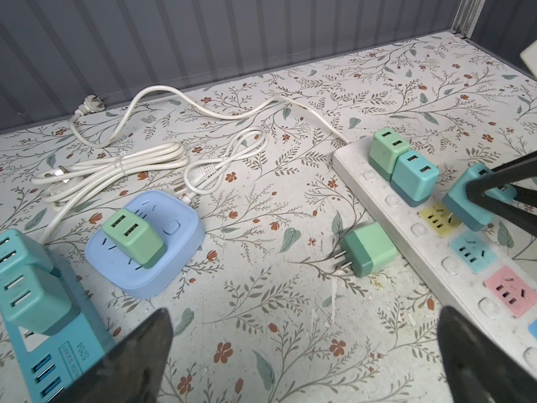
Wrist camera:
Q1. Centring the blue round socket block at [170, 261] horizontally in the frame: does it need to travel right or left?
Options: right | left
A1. right

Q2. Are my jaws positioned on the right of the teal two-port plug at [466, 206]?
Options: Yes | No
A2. No

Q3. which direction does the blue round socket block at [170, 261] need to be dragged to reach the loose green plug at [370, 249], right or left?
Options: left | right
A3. right

